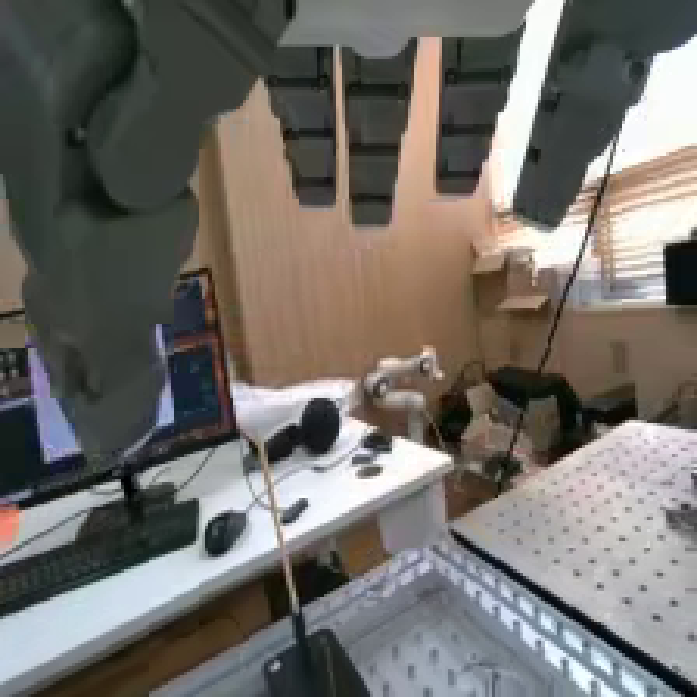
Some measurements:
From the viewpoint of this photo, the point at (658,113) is 2.26 m away.
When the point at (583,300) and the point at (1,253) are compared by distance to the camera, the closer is the point at (1,253).
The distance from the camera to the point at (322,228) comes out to 2.77 m.
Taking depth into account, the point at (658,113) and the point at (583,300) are 0.86 m apart.
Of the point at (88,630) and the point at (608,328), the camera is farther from the point at (608,328).
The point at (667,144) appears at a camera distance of 2.22 m.
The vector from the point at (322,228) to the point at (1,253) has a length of 1.73 m.
